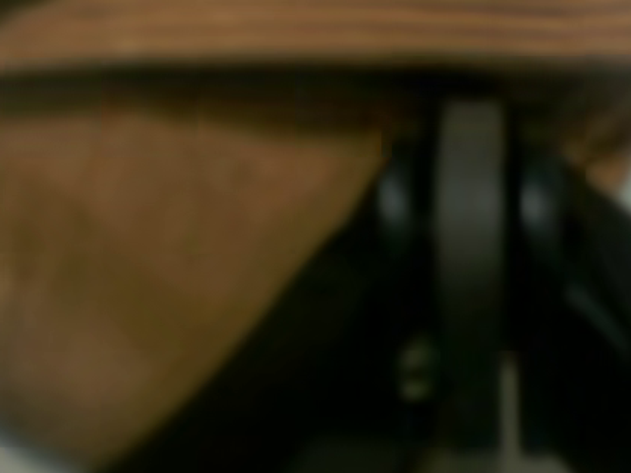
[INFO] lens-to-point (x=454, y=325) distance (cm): 10
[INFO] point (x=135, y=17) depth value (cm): 13
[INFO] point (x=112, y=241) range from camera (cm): 13
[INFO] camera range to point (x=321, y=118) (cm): 13
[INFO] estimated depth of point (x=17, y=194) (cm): 14
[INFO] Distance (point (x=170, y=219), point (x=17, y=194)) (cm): 2
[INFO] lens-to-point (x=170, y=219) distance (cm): 13
